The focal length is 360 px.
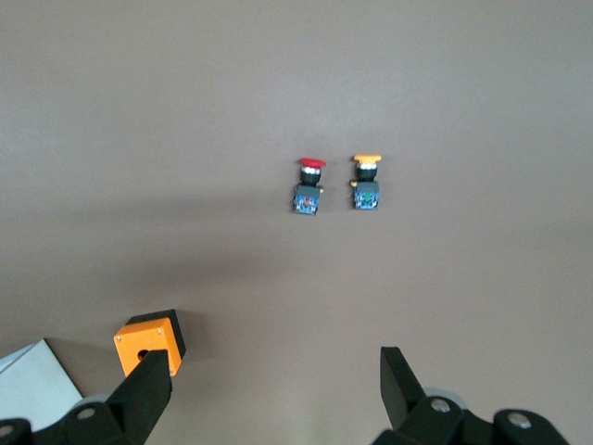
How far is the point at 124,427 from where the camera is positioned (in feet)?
0.375

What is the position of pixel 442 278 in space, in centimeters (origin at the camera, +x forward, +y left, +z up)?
(57.5, -23.1, -8.8)

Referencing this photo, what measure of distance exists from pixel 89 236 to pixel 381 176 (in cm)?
44.7

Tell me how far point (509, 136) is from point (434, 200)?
14.6 cm

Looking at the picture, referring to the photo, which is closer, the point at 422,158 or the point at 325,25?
the point at 325,25

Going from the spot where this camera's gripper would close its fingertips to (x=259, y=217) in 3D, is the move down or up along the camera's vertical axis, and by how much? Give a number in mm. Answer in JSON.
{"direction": "up", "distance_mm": 70}

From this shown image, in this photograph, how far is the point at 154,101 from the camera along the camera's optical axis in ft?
1.641

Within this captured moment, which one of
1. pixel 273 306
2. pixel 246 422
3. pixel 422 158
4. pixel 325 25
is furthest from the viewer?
pixel 246 422

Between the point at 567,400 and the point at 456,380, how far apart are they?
213mm

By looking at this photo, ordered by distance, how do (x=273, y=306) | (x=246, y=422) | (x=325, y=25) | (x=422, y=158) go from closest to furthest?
1. (x=325, y=25)
2. (x=422, y=158)
3. (x=273, y=306)
4. (x=246, y=422)

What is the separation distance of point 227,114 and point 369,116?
204mm

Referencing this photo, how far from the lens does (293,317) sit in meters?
0.576

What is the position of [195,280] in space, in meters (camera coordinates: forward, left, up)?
(0.555, 0.159, -0.088)

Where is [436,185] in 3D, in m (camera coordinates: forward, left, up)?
(0.544, -0.210, 0.058)

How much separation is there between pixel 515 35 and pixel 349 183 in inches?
12.33

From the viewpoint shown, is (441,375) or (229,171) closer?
(229,171)

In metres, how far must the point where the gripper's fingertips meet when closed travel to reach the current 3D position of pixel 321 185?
0.393

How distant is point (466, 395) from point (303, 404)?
0.286m

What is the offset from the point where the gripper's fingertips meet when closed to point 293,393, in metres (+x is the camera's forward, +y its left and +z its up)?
(0.440, -0.002, -0.227)

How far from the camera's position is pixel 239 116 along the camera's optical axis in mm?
510

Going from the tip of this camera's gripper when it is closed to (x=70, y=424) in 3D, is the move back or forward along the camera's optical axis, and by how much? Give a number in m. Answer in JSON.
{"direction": "back", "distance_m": 0.064}

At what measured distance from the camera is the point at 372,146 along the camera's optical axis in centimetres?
52.9

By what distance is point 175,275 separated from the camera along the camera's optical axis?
0.552 metres

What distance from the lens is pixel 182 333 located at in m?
0.571

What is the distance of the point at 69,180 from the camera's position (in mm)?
516

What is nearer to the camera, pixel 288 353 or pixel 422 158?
pixel 422 158

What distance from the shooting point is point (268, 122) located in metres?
0.514
